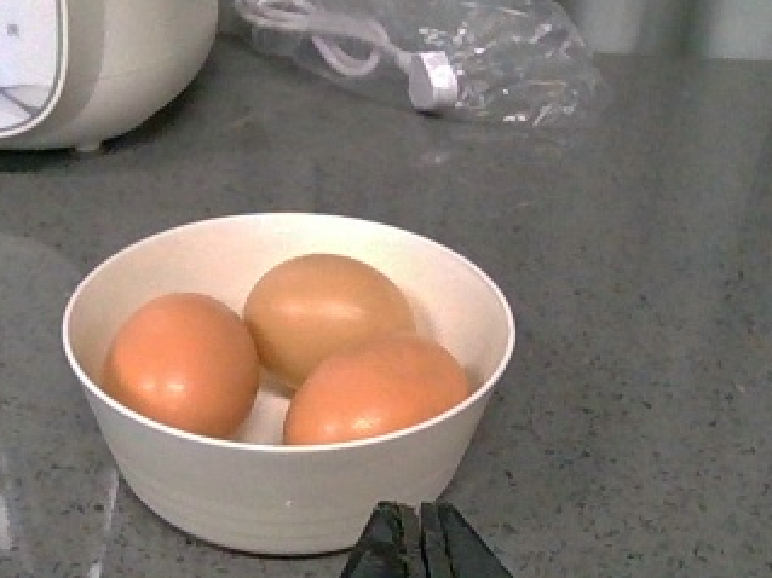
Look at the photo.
**Question:** how wide the white bowl at (250, 494) is?
1: 23.1 centimetres 2: 2.3 centimetres 3: 10.7 centimetres 4: 5.0 centimetres
**Answer:** 3: 10.7 centimetres

**Question:** Compute the depth of the white bowl at (250, 494) in camera coordinates.
1: 58.0 centimetres 2: 22.0 centimetres 3: 94.3 centimetres 4: 35.7 centimetres
**Answer:** 2: 22.0 centimetres

**Question:** Estimate how far from the lens the egg at (180, 363) is.
1: 46.1 centimetres 2: 25.0 centimetres 3: 7.3 centimetres 4: 13.5 centimetres
**Answer:** 2: 25.0 centimetres

**Question:** How far is the white bowl at (250, 494) away from the egg at (180, 363)?
1: 0.6 centimetres 2: 2.3 centimetres 3: 4.6 centimetres 4: 1.2 centimetres
**Answer:** 3: 4.6 centimetres

